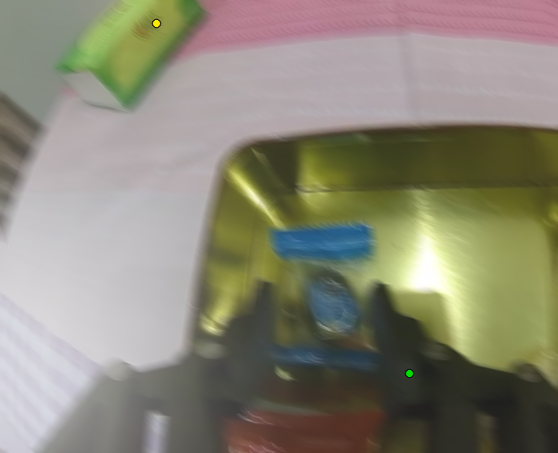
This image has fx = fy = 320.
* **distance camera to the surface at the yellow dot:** 224 mm
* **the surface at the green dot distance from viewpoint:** 68 mm
